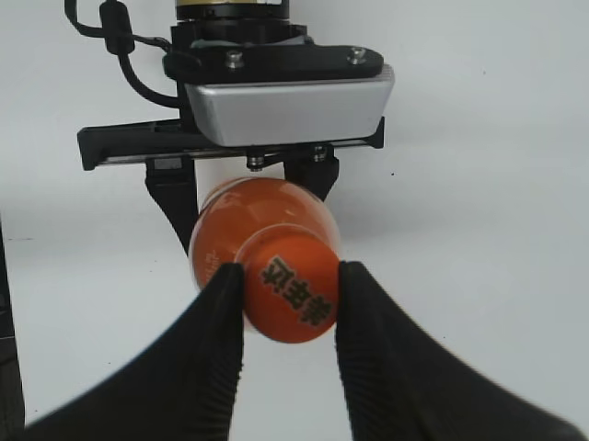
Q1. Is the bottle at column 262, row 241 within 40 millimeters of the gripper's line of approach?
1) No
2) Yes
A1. 2

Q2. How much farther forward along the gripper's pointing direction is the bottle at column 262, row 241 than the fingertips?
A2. 5 millimeters.

